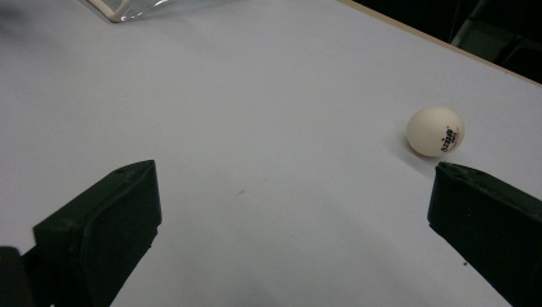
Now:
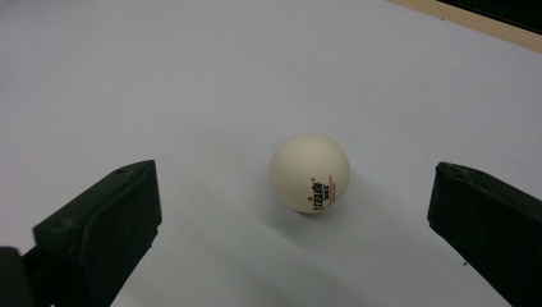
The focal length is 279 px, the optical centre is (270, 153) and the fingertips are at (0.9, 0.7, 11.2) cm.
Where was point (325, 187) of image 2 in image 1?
[454, 133]
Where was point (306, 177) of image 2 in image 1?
[441, 126]
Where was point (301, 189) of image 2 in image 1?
[436, 133]
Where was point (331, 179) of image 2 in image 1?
[458, 129]
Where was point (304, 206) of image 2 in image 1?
[432, 148]
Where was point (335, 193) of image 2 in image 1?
[457, 140]
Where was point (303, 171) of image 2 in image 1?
[438, 124]
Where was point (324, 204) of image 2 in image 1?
[449, 145]
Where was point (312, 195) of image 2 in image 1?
[445, 136]
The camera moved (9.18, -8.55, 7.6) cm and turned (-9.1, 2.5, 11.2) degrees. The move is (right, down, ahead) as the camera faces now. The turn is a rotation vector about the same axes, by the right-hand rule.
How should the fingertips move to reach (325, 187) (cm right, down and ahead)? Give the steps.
In image 1: (454, 133)
Lens distortion: small
Without the rotation = (454, 133) rotated by (9.1, -2.5, -11.2) degrees = (431, 54)
Shift in y = 54 - 187 = -133 px
Pixels from centre = 54 - 153 = -99 px
Depth = (focal length * move down - pixels from centre * move ahead) / shift = (279 * (-8.55) - (-99) * 7.6) / (-133) = (-2385.45 - (-752.4)) / (-133) = -1633.05 / (-133) = 12.3 cm
Right of the camera = (x - centre x) * depth / focal length = (325 - 270) * 12.3 / 279 = 2.4 cm
Down from the camera = (y - centre y) * depth / focal length = (187 - 153) * 12.3 / 279 = 1.5 cm
From the fingertips = (right, down, depth) - fingertips = (2.4, 1.5, 12.3) - (0.9, 0.7, 11.2) = (1.5, 0.8, 1.1) cm
Between the fingers? maybe
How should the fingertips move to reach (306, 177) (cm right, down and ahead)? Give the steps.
In image 1: (441, 126)
Lens distortion: small
Without the rotation = (441, 126) rotated by (9.1, -2.5, -11.2) degrees = (418, 49)
Shift in y = 49 - 177 = -128 px
Pixels from centre = 49 - 153 = -104 px
Depth = (focal length * move down - pixels from centre * move ahead) / shift = (279 * (-8.55) - (-104) * 7.6) / (-128) = (-2385.45 - (-790.4)) / (-128) = -1595.05 / (-128) = 12.5 cm
Right of the camera = (x - centre x) * depth / focal length = (306 - 270) * 12.5 / 279 = 1.6 cm
Down from the camera = (y - centre y) * depth / focal length = (177 - 153) * 12.5 / 279 = 1.1 cm
From the fingertips = (right, down, depth) - fingertips = (1.6, 1.1, 12.5) - (0.9, 0.7, 11.2) = (0.7, 0.4, 1.3) cm
Between the fingers? maybe
